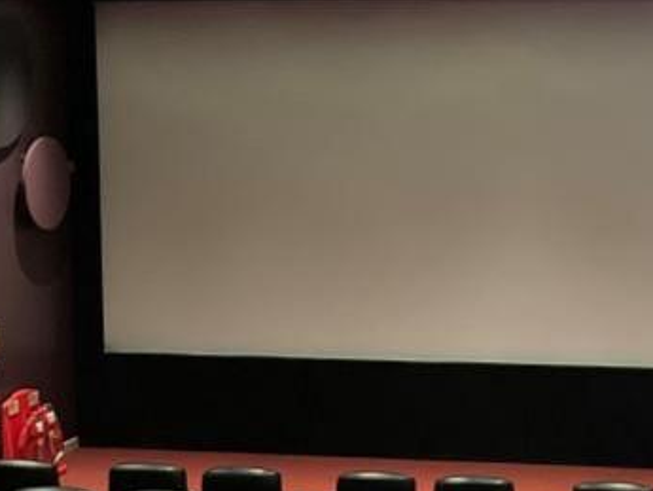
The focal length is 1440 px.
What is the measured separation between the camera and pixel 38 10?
11947mm

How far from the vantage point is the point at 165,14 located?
40.1ft

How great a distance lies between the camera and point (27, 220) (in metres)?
11.8

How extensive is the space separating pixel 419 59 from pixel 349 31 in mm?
625

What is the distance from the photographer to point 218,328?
1235 cm

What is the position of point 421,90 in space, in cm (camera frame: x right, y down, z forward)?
(76, -125, 1162)

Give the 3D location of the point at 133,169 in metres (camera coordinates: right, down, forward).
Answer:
(-1.60, -0.64, 12.42)

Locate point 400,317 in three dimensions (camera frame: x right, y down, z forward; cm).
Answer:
(61, 59, 1183)

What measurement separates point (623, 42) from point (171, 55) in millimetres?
3773

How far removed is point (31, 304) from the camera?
1187 centimetres

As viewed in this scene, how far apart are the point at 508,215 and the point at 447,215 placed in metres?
0.50

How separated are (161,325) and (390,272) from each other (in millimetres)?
2070

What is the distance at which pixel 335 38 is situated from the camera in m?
11.8

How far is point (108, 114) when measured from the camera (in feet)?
40.8

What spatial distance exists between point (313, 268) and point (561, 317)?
2.10 m

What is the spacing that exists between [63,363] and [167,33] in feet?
9.47

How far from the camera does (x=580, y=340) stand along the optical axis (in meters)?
11.4

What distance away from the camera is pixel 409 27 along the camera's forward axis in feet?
38.1
